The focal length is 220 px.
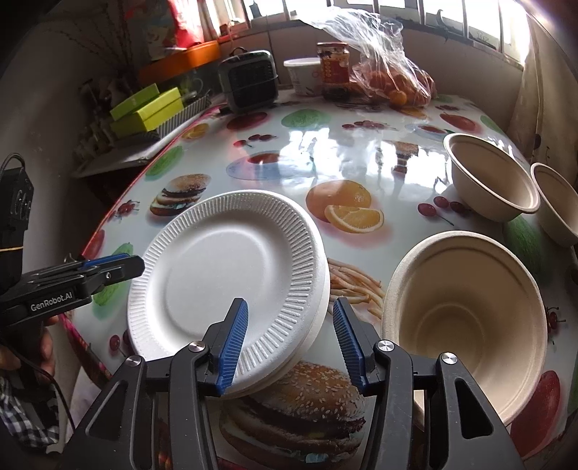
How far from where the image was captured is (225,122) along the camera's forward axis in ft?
1.333

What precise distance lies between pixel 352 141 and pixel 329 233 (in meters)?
0.167

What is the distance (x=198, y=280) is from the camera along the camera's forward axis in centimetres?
16.9

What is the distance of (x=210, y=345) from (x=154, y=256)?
0.478ft

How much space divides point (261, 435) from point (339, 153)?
299mm

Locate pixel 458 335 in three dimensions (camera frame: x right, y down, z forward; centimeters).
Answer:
(12.4, 6.6, 11.7)

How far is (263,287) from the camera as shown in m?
0.152

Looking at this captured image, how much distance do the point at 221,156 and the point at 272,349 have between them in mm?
290

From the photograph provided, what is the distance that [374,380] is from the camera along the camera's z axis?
0.209 feet

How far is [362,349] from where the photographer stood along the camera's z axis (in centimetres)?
7.6

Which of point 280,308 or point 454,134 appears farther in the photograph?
point 454,134

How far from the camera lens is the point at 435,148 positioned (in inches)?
9.84

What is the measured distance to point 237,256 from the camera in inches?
6.86

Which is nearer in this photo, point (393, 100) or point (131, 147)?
point (393, 100)

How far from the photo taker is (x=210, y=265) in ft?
0.574

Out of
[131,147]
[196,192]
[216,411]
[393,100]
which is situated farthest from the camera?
[131,147]

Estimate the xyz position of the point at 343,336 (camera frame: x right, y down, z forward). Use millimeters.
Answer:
(25, 42, 95)
